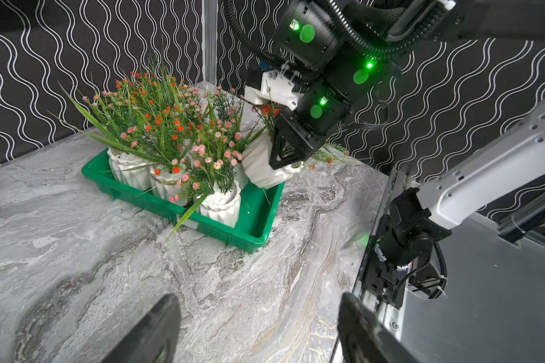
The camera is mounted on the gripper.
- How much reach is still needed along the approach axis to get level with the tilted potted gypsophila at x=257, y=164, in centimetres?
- 29 centimetres
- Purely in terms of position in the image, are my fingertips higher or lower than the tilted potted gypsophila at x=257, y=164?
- lower
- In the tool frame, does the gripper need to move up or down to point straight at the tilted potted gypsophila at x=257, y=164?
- down
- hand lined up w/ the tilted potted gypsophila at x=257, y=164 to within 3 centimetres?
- nope
